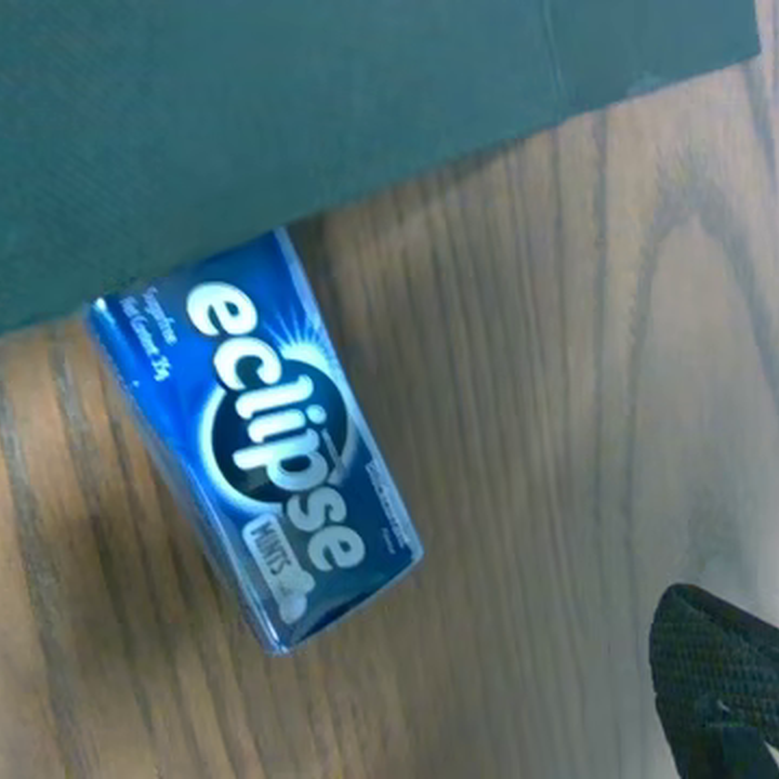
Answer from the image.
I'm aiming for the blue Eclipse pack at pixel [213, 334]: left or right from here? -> left
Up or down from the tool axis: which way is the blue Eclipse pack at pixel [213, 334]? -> up
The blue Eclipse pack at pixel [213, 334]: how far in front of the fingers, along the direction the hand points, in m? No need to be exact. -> 0.04
